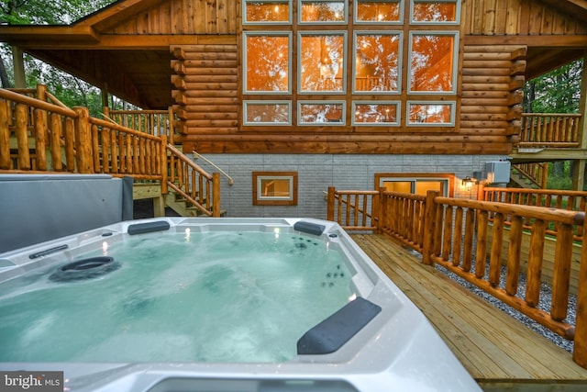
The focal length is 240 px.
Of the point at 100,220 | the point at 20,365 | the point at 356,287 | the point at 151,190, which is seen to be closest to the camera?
the point at 20,365

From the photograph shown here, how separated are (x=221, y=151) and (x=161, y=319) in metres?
4.21

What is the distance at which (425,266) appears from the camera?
264 cm

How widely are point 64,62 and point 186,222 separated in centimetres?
613

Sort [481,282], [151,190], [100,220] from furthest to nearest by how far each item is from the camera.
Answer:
[151,190], [100,220], [481,282]

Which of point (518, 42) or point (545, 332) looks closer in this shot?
point (545, 332)

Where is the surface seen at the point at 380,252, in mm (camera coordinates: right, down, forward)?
(1115, 731, 3105)

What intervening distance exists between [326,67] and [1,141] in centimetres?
496

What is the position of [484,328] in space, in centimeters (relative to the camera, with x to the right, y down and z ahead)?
(120, 83, 151)

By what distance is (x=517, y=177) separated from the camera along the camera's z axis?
7773 millimetres

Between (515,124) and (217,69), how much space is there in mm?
6364

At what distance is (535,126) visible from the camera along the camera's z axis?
6668mm

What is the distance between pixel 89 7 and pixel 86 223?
1444cm

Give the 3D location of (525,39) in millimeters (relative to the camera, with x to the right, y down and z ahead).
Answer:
(4765, -3208, 4969)

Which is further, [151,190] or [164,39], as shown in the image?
[164,39]

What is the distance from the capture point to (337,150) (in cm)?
514

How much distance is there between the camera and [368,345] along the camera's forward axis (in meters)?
0.81

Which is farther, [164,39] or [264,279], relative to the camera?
[164,39]

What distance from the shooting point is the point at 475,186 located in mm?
5180

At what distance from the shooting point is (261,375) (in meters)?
0.69

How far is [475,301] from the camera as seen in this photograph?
1839 millimetres

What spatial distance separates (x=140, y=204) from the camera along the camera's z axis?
6.63 metres

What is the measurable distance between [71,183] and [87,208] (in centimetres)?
36
